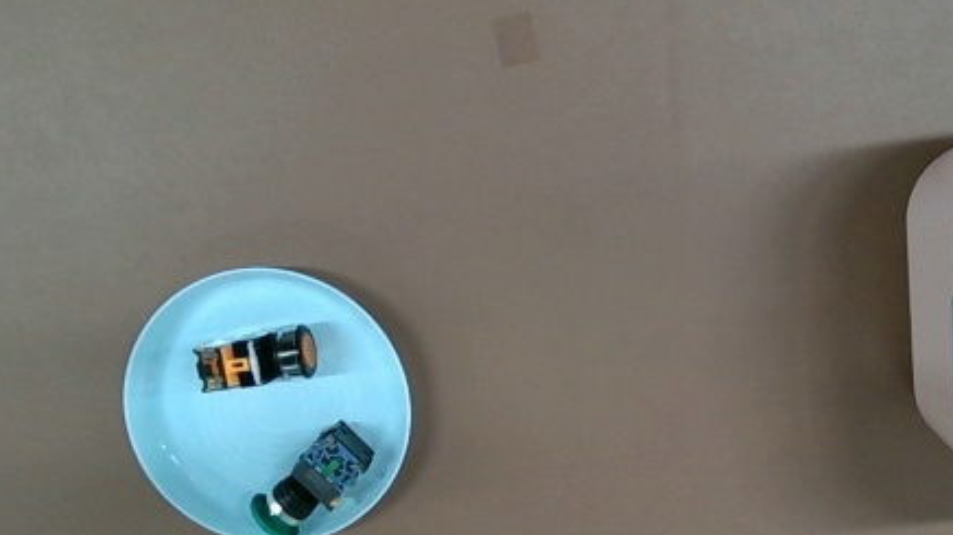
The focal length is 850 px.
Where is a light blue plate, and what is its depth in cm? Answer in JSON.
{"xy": [213, 448], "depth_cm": 56.3}
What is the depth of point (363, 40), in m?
0.52
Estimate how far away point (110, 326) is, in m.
0.55
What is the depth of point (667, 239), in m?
0.54
